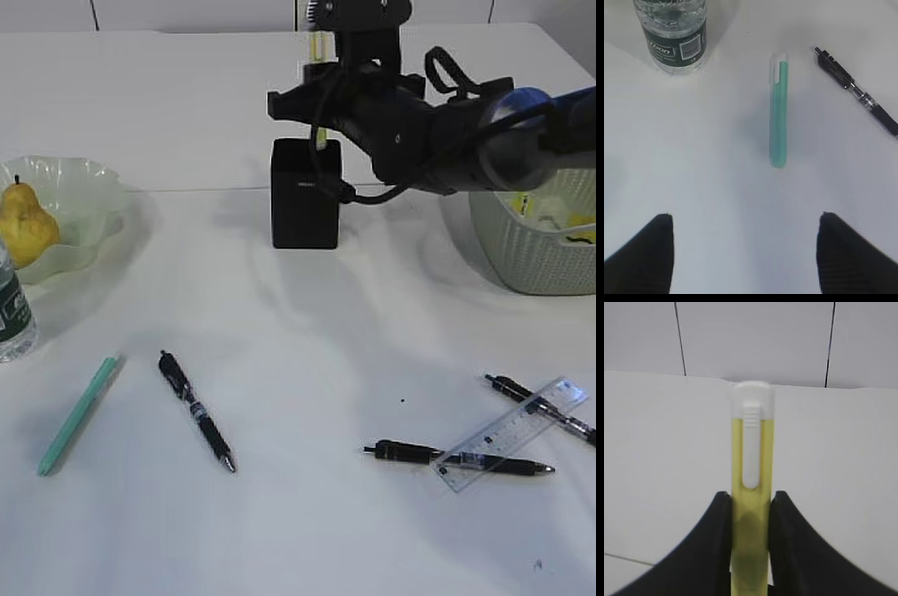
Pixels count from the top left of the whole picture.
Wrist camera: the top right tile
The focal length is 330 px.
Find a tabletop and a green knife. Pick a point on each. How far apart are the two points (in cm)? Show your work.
Tabletop: pixel (625, 169), depth ≈ 33.5 cm
Green knife: pixel (779, 111), depth ≈ 35.5 cm
Offset in the image plane ≈ 16.9 cm
Depth offset = 35.5 - 33.5 = 2.0 cm
Total distance = √(offset in the image plane² + depth offset²) = √(16.9² + 2.0²) = 17.0 cm
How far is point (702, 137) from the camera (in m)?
0.349
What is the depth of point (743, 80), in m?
0.367
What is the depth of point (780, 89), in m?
0.359
